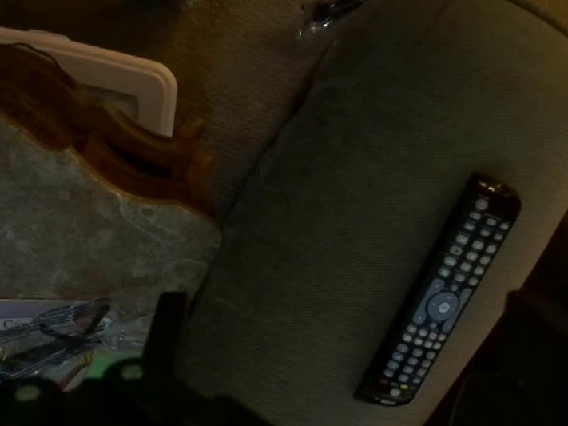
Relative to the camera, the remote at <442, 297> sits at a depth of 47.6 cm.
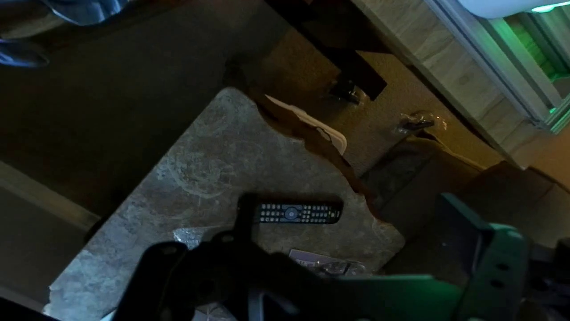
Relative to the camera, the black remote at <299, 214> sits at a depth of 65.4 cm.
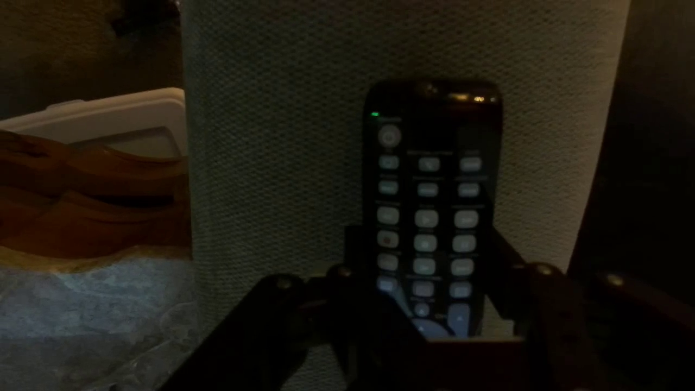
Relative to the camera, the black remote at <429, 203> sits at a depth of 14.5 cm.
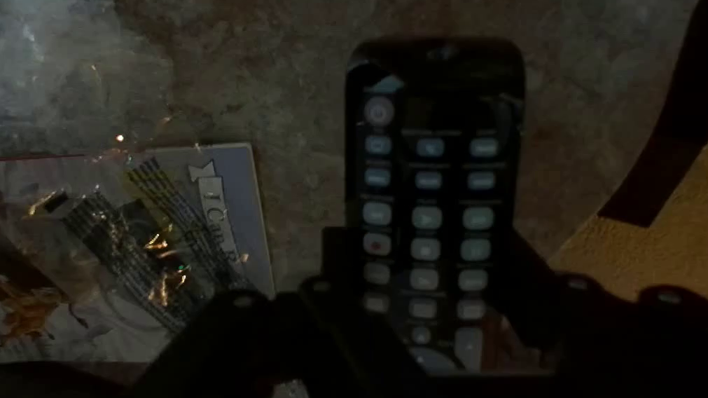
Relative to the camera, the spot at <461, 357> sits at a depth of 15.6 cm.
